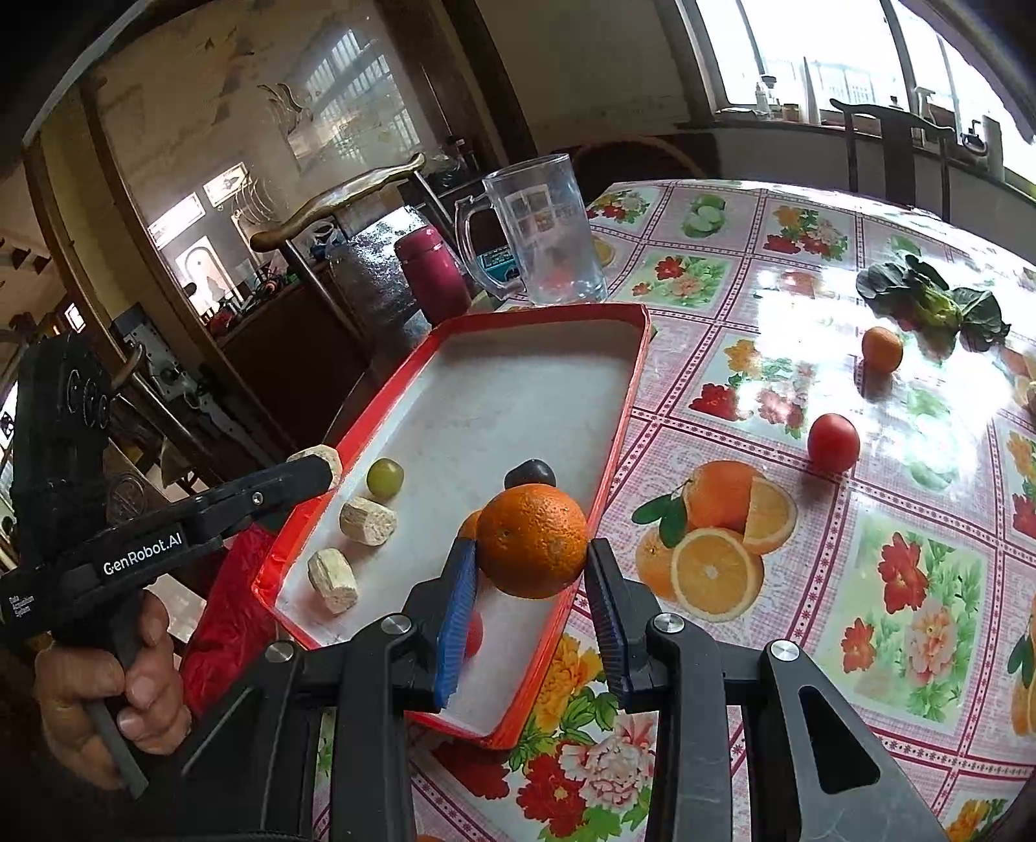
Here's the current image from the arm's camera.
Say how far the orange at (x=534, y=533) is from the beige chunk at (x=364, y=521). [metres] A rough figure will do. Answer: 0.16
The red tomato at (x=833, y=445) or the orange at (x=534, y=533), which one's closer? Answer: orange
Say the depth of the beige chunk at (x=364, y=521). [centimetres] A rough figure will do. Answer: 23
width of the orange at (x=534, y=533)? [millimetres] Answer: 33
